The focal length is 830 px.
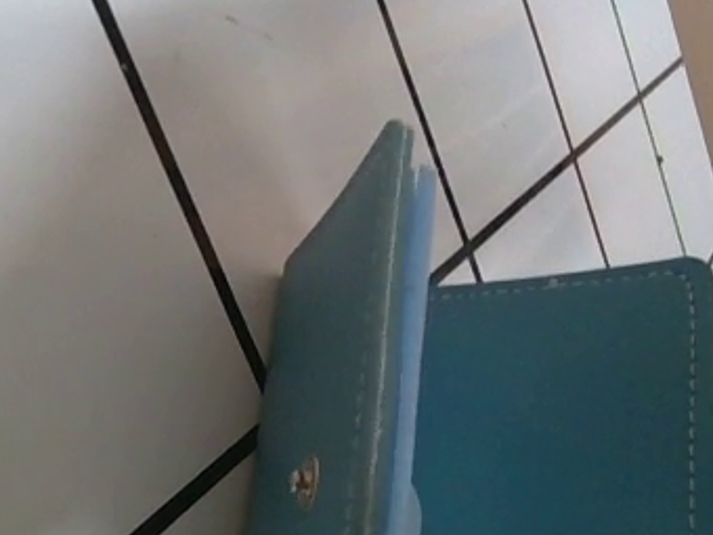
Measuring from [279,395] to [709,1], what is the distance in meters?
0.44

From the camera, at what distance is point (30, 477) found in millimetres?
126

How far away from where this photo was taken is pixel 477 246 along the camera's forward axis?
0.26 m

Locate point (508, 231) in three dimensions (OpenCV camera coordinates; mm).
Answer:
(48, -11, 277)

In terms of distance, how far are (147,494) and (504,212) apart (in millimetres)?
168

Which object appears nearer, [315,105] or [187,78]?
[187,78]

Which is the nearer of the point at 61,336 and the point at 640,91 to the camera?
the point at 61,336

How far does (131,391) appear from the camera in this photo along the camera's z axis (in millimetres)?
145

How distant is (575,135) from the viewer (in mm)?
338

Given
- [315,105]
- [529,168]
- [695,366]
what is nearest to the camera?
[695,366]

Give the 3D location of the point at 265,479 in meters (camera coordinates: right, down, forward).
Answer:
(-0.017, 0.040, 0.154)

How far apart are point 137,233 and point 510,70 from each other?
0.18 meters

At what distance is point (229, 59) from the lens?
183 mm

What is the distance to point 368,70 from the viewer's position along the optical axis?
227 mm

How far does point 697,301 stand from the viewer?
0.525 feet

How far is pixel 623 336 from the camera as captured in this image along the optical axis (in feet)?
0.54

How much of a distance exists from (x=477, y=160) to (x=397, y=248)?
0.15 metres

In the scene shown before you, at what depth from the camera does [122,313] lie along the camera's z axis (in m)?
0.15

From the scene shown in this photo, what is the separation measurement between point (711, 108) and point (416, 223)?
45.4 centimetres

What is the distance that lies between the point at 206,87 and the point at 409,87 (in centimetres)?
8.3

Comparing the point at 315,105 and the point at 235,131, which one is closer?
the point at 235,131

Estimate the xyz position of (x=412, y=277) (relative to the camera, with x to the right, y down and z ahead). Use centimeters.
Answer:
(0.8, 0.2, 12.0)

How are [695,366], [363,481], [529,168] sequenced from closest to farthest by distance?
1. [363,481]
2. [695,366]
3. [529,168]
